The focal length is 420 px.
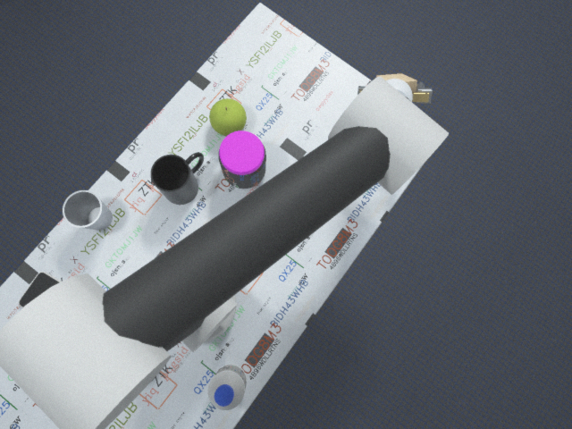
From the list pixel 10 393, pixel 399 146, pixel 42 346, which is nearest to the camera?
pixel 42 346

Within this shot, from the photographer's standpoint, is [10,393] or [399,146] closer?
[399,146]

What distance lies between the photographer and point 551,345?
59.70 inches

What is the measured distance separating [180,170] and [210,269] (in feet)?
1.585

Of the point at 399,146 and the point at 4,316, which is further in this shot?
the point at 4,316

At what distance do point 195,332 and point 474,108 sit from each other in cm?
150.8

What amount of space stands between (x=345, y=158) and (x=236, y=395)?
1.404 ft

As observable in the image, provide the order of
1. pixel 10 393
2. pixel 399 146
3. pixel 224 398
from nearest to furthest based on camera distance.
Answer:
pixel 399 146
pixel 224 398
pixel 10 393

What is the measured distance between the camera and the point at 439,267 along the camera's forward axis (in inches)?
61.22

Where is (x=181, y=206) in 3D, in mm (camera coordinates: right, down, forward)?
(-209, -15, 849)

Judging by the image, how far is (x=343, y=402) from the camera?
144.0 centimetres

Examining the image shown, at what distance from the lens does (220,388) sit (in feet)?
2.147

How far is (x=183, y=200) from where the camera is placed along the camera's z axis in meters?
0.824

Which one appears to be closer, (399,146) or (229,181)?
(399,146)

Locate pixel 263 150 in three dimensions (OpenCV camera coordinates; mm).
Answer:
(-42, -118, 777)

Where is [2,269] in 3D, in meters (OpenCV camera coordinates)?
(-0.992, 0.192, 1.474)

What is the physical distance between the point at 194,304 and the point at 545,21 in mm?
2055

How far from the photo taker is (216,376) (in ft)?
2.273

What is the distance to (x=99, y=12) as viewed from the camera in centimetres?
170.4

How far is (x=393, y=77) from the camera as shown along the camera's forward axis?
0.788 m

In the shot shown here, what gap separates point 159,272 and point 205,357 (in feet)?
1.460

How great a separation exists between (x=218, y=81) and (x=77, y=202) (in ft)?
1.247

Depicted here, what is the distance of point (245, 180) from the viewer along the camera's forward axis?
0.798 metres
